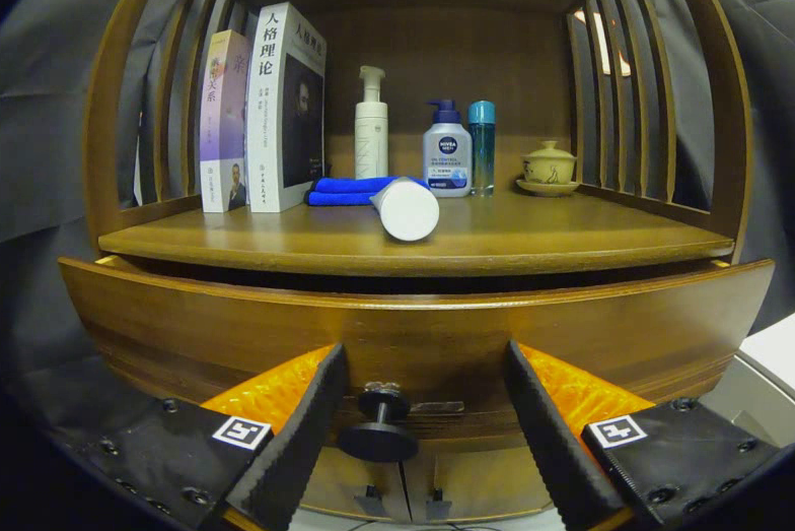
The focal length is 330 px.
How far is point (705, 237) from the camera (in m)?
0.199
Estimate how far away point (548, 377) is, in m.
0.110
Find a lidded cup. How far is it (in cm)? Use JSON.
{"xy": [549, 166], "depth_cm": 40.4}
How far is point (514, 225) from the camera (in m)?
0.251
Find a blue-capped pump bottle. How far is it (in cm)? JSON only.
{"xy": [447, 151], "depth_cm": 39.5}
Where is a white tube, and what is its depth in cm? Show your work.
Location: (406, 209)
Edge pixels: (384, 229), (432, 192)
Size in the image = sqrt((432 - 384)^2 + (229 - 192)^2) = 61 px
Actual size: about 3.8 cm
Depth = focal length * actual size / size in the image = 330 * 3.8 / 61 = 20.6 cm
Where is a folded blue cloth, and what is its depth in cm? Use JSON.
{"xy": [348, 188], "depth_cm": 35.3}
